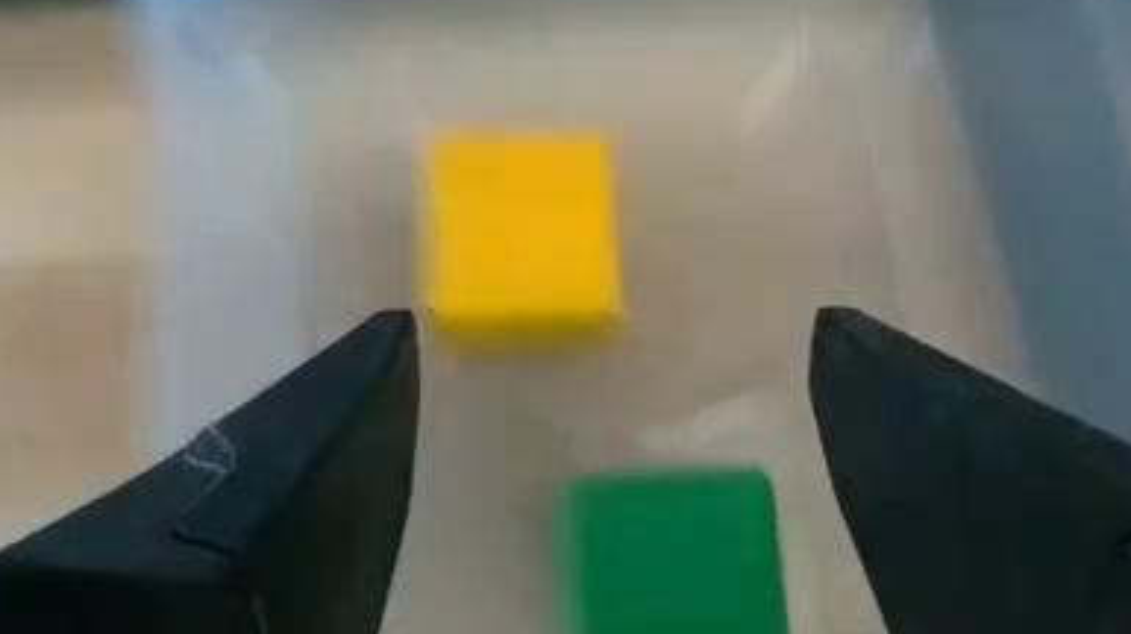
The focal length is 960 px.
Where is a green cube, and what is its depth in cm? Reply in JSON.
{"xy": [674, 576], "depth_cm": 14.9}
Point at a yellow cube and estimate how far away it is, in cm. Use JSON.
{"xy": [521, 227], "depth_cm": 15.8}
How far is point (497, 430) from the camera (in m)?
0.183
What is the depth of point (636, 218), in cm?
19.8
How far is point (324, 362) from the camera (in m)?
0.090
